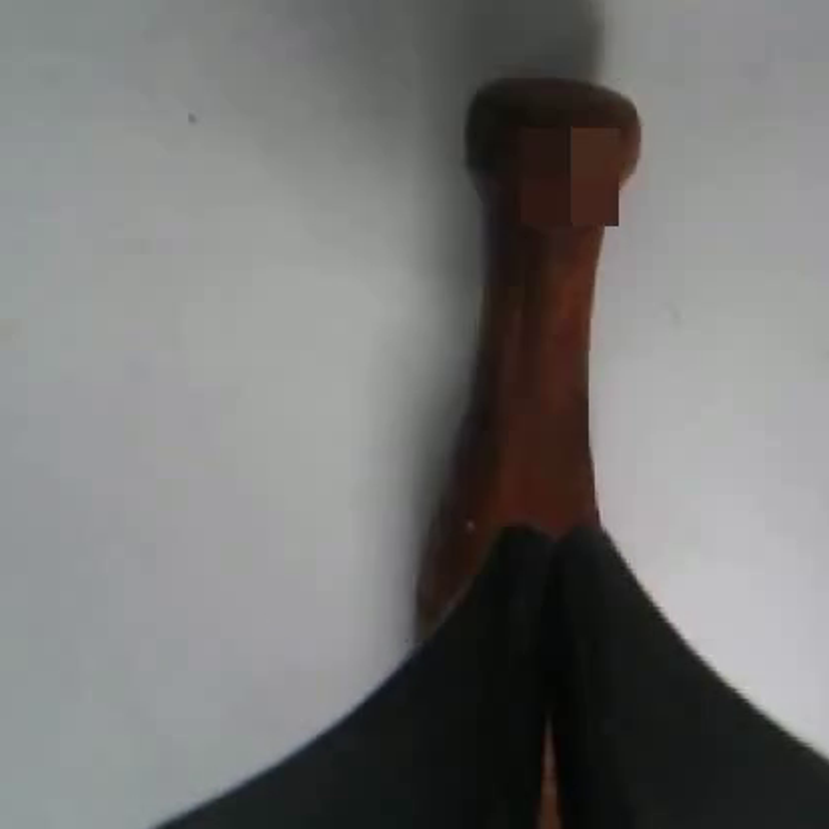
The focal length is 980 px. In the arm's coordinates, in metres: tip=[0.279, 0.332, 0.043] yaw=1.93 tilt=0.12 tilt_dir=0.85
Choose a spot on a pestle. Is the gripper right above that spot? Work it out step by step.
Pestle: pixel (537, 315)
Going straight down, the gripper lands at: (534, 503)
Gap right in the picture ≈ 0.000 m
Gap up in the picture ≈ 0.030 m
Picture right, in the arm's axes = (cos(yaw), sin(yaw)) = (cos(1.93), sin(1.93)) = (-0.352, 0.936)
Picture up, in the arm's axes = (-sin(yaw), cos(yaw)) = (-0.936, -0.352)
Move = gap right × picture right + gap up × picture up = 0.000 × (-0.352, 0.936) + 0.030 × (-0.936, -0.352) = (-0.028, -0.011) m
Goal = tip + move = (0.279, 0.332) + (-0.028, -0.011) = (0.251, 0.321) m
Distance to move = √((-0.028)² + (-0.011)²) = 0.030 m
Lined up (within 0.02 m)? 0.030 ≥ 0.02, so no
